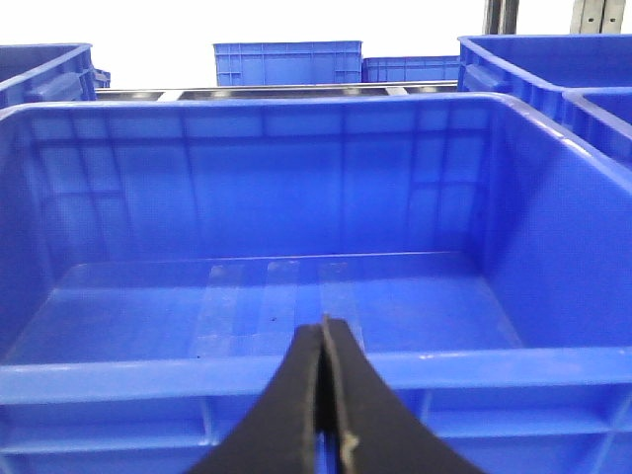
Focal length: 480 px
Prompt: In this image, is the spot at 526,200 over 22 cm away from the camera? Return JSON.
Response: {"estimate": true}

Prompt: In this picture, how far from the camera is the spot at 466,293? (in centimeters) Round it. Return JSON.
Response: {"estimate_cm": 42}

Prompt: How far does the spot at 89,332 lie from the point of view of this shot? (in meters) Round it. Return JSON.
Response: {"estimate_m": 0.39}

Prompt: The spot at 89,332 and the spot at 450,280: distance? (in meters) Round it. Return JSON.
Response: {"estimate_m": 0.31}

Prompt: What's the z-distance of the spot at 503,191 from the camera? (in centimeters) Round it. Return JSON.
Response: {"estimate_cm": 39}

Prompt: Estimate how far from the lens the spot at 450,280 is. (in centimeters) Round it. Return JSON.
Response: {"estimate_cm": 44}

